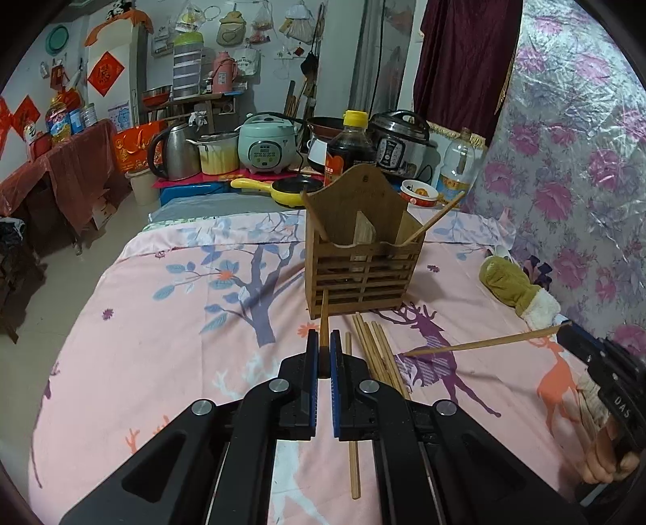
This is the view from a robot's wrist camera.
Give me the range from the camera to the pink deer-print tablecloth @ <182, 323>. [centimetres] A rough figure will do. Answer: About 30 centimetres.
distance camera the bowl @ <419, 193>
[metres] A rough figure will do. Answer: It's about 0.71 metres away.
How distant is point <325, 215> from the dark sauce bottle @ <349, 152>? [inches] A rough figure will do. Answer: ~4 inches
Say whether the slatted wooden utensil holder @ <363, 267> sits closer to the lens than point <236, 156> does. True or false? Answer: true
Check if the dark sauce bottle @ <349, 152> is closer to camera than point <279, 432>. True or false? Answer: false
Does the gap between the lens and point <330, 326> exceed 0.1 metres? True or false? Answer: true
